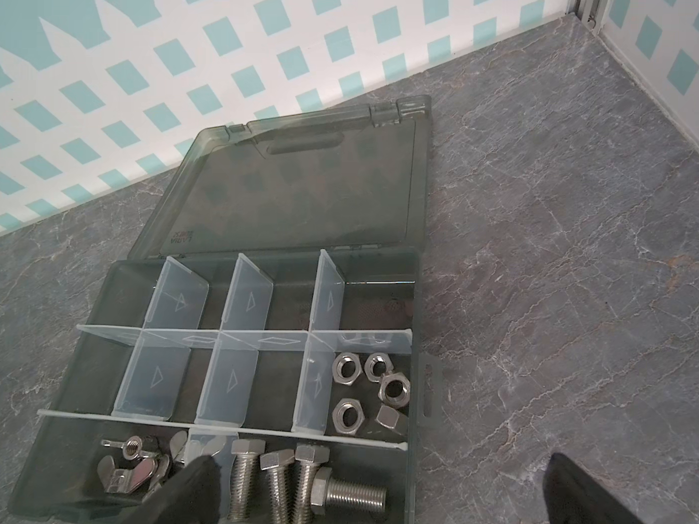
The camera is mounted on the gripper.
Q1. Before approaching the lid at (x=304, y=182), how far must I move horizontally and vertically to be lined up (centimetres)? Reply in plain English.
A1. The planar move that aligns the end effector with the lid at (x=304, y=182) is 8.1 centimetres to the left and 1.6 centimetres up.

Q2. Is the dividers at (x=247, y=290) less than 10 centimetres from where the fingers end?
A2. No.

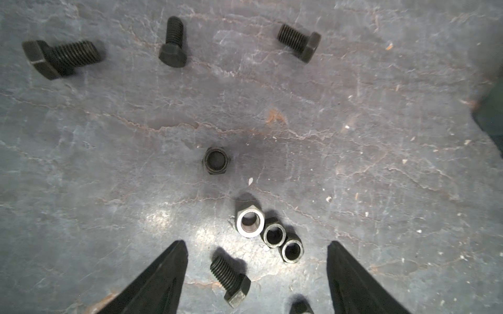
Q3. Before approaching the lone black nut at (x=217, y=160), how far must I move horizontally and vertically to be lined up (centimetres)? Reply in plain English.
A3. The planar move that aligns the end effector with the lone black nut at (x=217, y=160) is 3.1 centimetres to the left and 1.4 centimetres up.

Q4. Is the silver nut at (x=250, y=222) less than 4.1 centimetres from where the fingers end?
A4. No.

